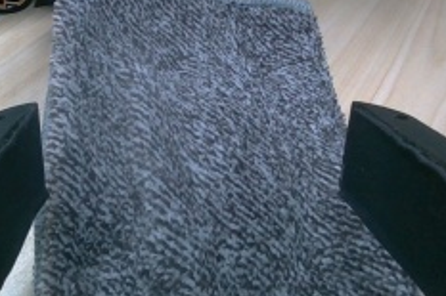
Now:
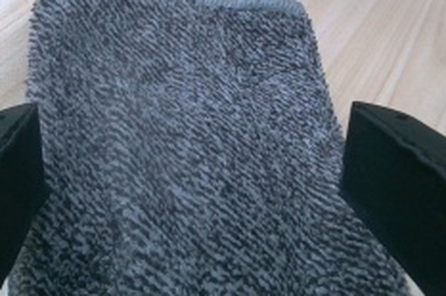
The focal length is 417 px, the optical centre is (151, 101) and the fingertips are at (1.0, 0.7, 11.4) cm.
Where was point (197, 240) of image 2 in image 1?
[213, 210]
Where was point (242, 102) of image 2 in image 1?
[252, 89]
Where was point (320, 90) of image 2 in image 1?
[325, 81]
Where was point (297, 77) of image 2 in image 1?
[304, 69]
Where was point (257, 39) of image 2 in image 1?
[266, 33]
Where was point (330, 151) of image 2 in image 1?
[334, 137]
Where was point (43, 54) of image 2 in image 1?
[68, 39]
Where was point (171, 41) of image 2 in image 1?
[186, 31]
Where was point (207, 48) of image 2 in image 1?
[220, 40]
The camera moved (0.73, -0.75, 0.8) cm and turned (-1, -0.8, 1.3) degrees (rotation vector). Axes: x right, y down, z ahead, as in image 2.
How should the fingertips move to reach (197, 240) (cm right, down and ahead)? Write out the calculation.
Same point in image 1: (213, 210)
Lens distortion: small
Without the rotation = (213, 210) rotated by (1, 0.8, -1.3) degrees = (221, 201)
Parallax in y = 201 - 240 = -39 px
Pixels from centre = 201 - 101 = 100 px
Depth = (focal length · move down - pixels from centre · move ahead) / parallax = (417 · (-0.75) - 100 · 0.8) / (-39) = (-312.75 - 80) / (-39) = -392.75 / (-39) = 10.1 cm
Right of the camera = (x - centre x) · depth / focal length = (197 - 151) · 10.1 / 417 = 1.1 cm
Down from the camera = (y - centre y) · depth / focal length = (240 - 101) · 10.1 / 417 = 3.4 cm
Offset = (right, down, depth) - fingertips = (1.1, 3.4, 10.1) - (1.0, 0.7, 11.4) = (0.1, 2.7, -1.3) cm
Between the fingers? no
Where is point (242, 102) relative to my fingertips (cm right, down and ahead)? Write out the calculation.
Same point in image 1: (252, 89)
Lens distortion: small
Without the rotation = (252, 89) rotated by (1, 0.8, -1.3) degrees = (258, 79)
Parallax in y = 79 - 102 = -23 px
Pixels from centre = 79 - 101 = -22 px
Depth = (focal length · move down - pixels from centre · move ahead) / parallax = (417 · (-0.75) - (-22) · 0.8) / (-23) = (-312.75 - (-17.6)) / (-23) = -295.15 / (-23) = 12.8 cm
Right of the camera = (x - centre x) · depth / focal length = (242 - 151) · 12.8 / 417 = 2.8 cm
Down from the camera = (y - centre y) · depth / focal length = (102 - 101) · 12.8 / 417 = 0.0 cm
Offset = (right, down, depth) - fingertips = (2.8, 0.0, 12.8) - (1.0, 0.7, 11.4) = (1.8, -0.7, 1.4) cm
Between the fingers? no
